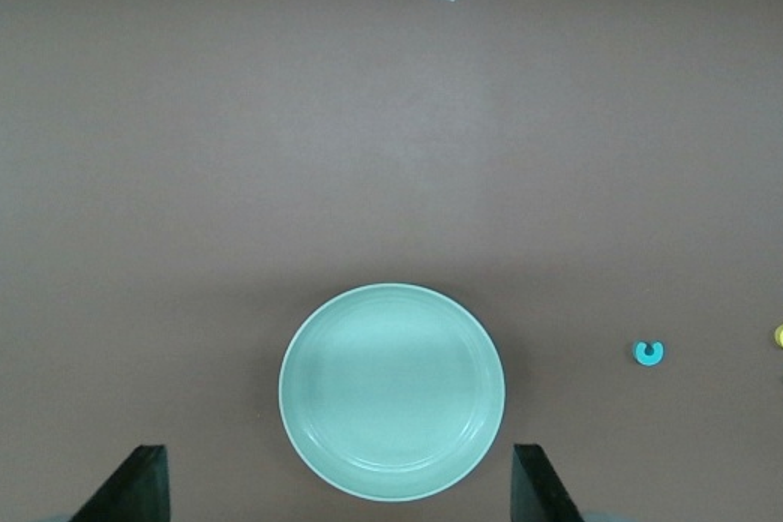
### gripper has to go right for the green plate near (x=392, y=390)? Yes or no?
yes

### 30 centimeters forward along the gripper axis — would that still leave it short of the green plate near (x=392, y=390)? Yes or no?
yes

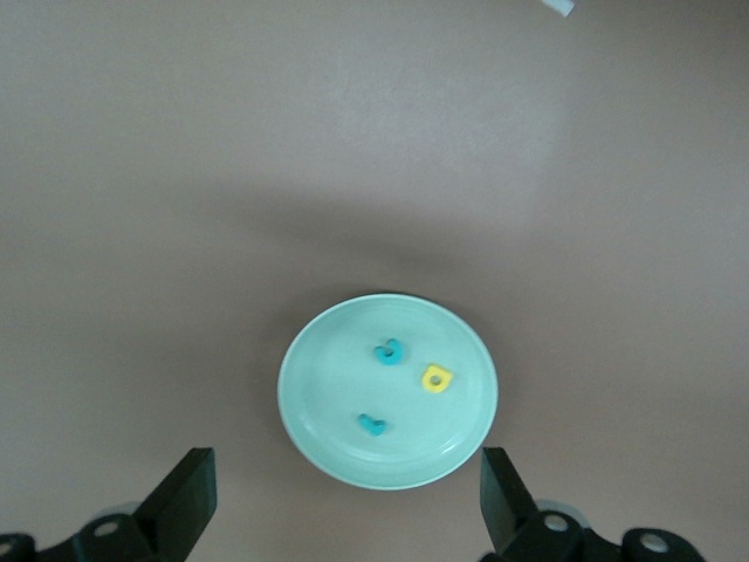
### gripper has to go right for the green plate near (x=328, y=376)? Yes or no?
no

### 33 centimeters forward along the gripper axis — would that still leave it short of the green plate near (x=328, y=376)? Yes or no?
no

